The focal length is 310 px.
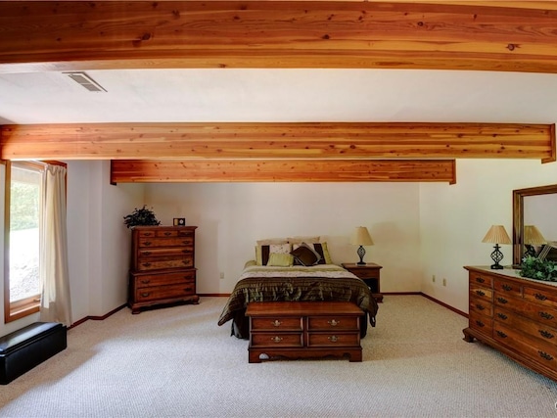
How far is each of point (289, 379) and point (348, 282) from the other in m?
1.41

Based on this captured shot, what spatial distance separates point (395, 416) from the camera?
87.5 inches

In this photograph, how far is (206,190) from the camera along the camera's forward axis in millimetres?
5937

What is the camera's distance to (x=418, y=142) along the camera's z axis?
10.3 feet

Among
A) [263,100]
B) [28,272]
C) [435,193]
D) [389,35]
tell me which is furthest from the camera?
[435,193]

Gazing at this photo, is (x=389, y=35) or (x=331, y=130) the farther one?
(x=331, y=130)

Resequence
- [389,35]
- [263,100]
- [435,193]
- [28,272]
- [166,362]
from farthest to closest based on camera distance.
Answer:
[435,193], [28,272], [166,362], [263,100], [389,35]

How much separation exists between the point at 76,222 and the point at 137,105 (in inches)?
102

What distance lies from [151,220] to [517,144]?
5.11 m

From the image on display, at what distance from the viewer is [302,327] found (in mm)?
3117

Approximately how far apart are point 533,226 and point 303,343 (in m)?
2.78

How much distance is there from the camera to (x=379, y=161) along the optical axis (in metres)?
5.07

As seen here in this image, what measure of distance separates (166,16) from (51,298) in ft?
12.0

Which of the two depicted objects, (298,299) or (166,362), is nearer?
(166,362)

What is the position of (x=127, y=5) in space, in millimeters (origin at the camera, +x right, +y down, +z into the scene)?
(-692, -936, 1442)

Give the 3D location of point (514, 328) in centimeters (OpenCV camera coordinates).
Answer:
(219, 111, 288)

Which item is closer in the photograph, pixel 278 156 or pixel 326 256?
pixel 278 156

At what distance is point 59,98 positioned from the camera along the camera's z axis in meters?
2.43

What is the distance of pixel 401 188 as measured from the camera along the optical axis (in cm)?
598

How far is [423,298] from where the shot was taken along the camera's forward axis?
18.4 feet

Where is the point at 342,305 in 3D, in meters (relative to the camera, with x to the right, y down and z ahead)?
(0.68, 1.04, 3.34)

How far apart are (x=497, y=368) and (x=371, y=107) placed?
2695mm

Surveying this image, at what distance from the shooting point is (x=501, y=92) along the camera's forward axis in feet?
7.66
